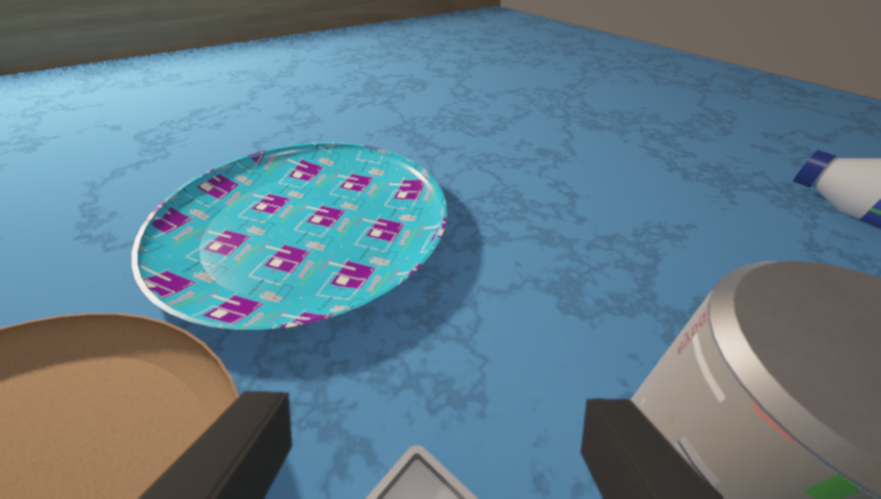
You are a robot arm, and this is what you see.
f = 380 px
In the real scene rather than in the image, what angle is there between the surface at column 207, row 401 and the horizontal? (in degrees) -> 24°
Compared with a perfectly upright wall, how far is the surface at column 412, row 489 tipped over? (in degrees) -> 90°
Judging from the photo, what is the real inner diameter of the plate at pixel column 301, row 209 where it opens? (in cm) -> 21.3 cm
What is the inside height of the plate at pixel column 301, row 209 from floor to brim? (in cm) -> 1.5 cm
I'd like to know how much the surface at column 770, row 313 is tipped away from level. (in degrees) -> 0°
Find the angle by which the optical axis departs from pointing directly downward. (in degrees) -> 48°
